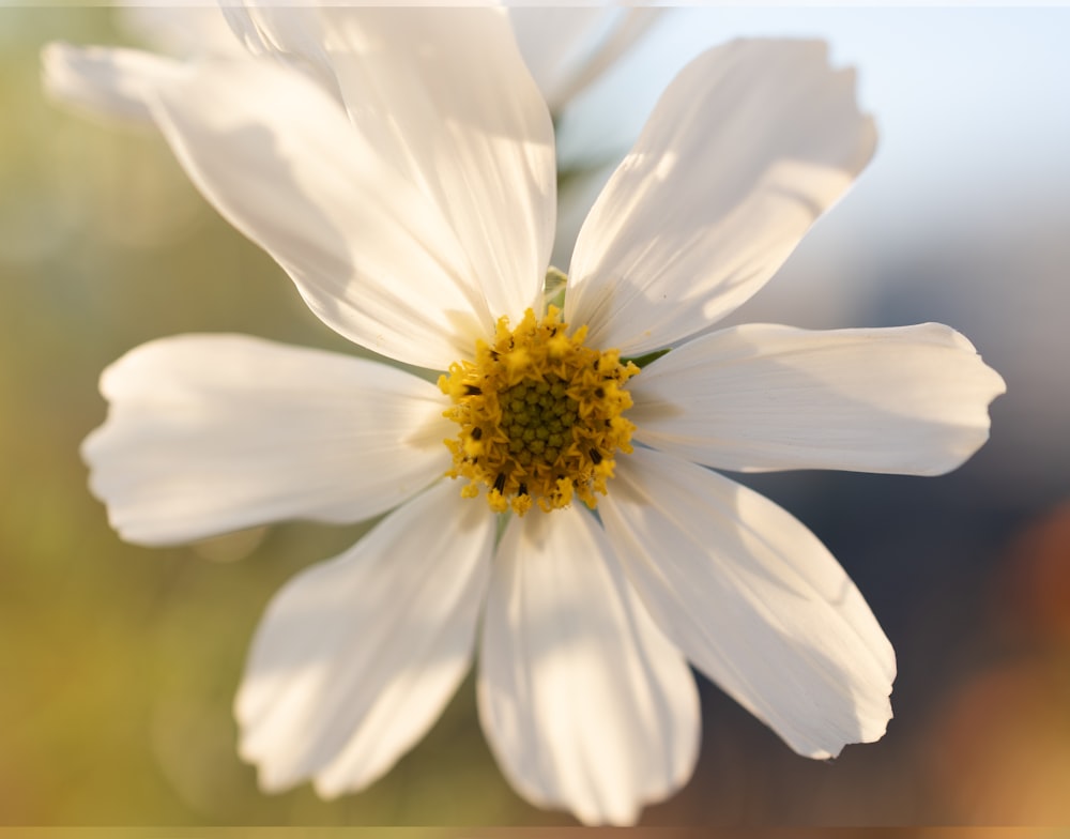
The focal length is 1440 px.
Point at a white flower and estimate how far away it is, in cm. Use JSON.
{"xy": [437, 298], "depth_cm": 10.9}
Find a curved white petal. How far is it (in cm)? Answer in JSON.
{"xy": [818, 400], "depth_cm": 10.9}
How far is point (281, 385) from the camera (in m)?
0.104
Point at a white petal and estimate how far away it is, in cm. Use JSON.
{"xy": [256, 438], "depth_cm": 10.3}
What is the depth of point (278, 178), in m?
0.098
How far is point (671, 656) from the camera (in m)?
0.111
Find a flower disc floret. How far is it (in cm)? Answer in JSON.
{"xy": [537, 415], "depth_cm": 11.4}
